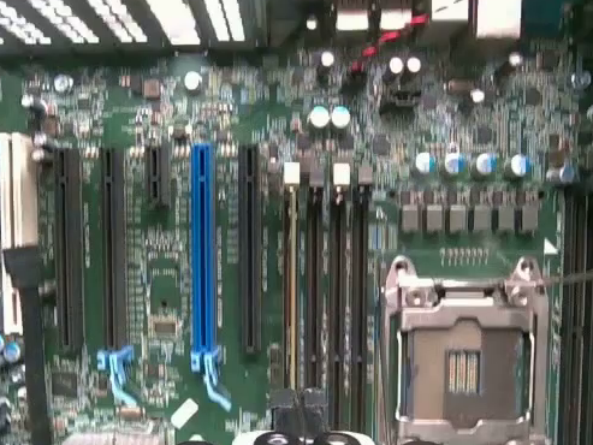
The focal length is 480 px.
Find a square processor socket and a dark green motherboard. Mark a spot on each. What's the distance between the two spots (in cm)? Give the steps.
Square processor socket: pixel (467, 363), depth ≈ 21.1 cm
Dark green motherboard: pixel (168, 262), depth ≈ 21.5 cm
Gap in the image plane ≈ 14.1 cm
Depth gap = 21.5 - 21.1 = 0.4 cm
Straight-line distance = √(gap in the image plane² + depth gap²) = √(14.1² + 0.4²) = 14.1 cm
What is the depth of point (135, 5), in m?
0.168
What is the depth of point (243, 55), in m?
0.210
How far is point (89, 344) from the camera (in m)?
0.218
